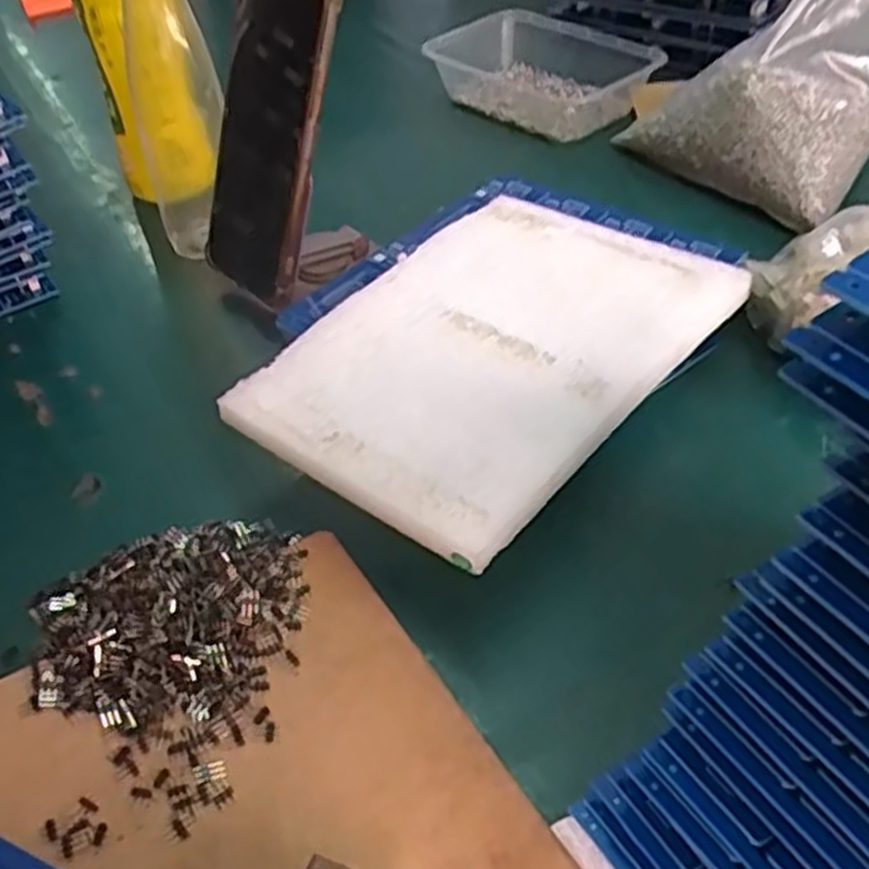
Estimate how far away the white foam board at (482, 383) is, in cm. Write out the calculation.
Edge pixels: (219, 410), (749, 276)
Physical size ≈ 25.7 cm
Apparent size = √((749 − 219)² + (410 − 276)²) = 547 px
Focal length ≈ 870 px
Depth = focal length × physical size ÷ apparent size = 870 × 25.7 ÷ 547 = 40.9 cm
